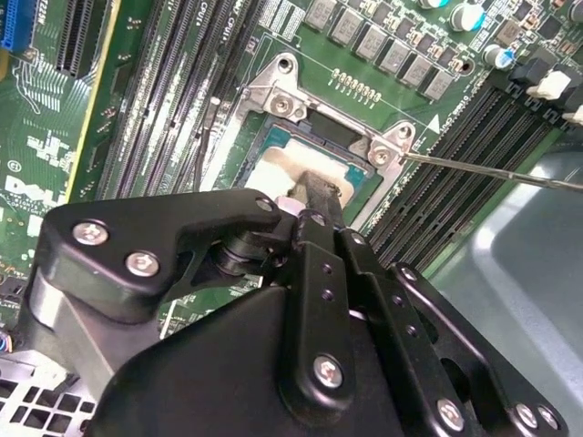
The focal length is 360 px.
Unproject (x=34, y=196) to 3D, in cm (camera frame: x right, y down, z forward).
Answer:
(-11.4, -0.9, 15.8)

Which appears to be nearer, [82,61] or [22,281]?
[82,61]

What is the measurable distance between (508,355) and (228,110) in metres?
0.148

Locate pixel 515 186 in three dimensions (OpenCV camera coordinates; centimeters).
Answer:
(10.6, -1.4, 16.8)

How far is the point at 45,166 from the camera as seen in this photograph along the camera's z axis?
0.495 feet

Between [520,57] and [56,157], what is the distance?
0.619ft

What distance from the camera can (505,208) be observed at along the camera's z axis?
0.171 metres

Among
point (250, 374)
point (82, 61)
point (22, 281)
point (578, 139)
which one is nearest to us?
point (250, 374)

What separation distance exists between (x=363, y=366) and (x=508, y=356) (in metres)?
0.100

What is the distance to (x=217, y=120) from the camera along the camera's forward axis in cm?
14.4

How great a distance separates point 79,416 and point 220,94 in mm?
236

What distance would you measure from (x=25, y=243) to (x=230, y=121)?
0.118m

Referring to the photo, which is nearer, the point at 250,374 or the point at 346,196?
the point at 250,374

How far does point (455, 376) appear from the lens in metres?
0.096

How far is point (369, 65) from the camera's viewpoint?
0.136m

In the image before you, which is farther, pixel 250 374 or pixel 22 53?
pixel 22 53

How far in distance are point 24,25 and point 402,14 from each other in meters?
0.130

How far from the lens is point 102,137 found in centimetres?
12.9

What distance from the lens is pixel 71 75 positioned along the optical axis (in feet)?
0.404

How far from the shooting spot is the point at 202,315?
0.202 meters

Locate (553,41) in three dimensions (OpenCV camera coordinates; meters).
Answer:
(0.100, -0.066, 0.135)

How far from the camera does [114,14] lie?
0.317 ft

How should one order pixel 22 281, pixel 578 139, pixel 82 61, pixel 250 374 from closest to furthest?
pixel 250 374 < pixel 82 61 < pixel 578 139 < pixel 22 281
